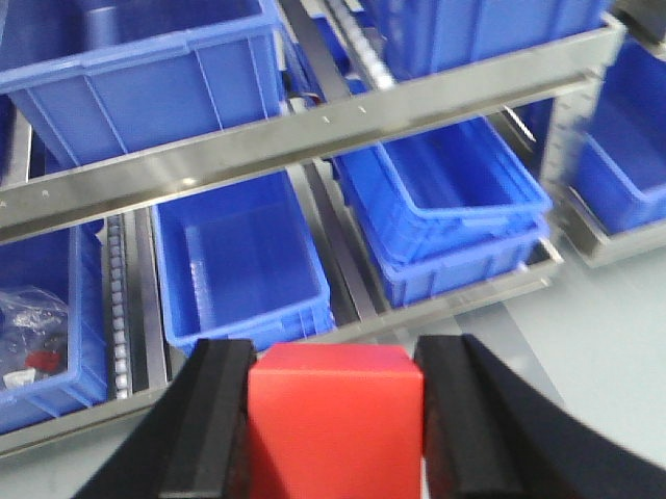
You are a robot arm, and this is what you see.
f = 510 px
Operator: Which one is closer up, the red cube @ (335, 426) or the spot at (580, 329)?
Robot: That's the red cube @ (335, 426).
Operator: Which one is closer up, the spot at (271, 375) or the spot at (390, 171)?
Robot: That's the spot at (271, 375).
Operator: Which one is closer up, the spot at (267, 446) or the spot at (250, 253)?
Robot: That's the spot at (267, 446).
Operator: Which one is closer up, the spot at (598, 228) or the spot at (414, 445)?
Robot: That's the spot at (414, 445).
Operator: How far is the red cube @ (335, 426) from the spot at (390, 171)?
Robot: Around 859mm, point to point.
